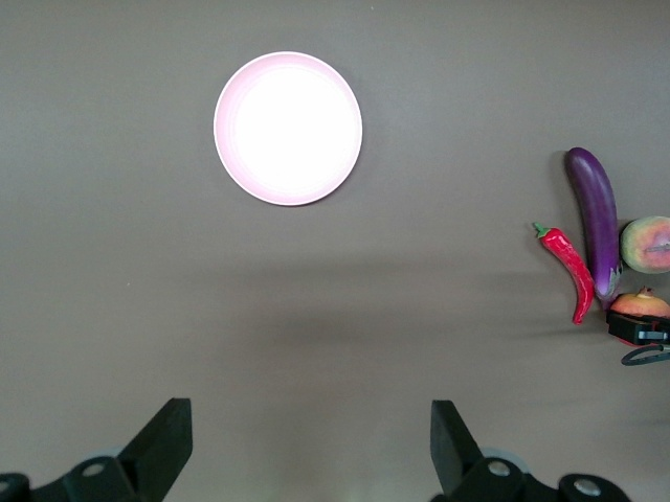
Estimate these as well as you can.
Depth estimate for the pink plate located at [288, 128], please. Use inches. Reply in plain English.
The pink plate located at [288, 128] is at a depth of 21.8 inches.
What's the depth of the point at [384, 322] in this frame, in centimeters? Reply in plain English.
The camera sees the point at [384, 322] at a depth of 61.5 centimeters.
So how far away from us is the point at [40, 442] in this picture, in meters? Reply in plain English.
The point at [40, 442] is at a depth of 0.652 meters.
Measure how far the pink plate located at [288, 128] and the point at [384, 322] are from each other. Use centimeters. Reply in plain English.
As the crow flies, the pink plate located at [288, 128] to the point at [384, 322] is 31.5 centimeters.
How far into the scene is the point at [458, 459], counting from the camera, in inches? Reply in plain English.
The distance between the lens and the point at [458, 459] is 4.5 inches.
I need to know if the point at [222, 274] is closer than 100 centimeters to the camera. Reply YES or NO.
YES.
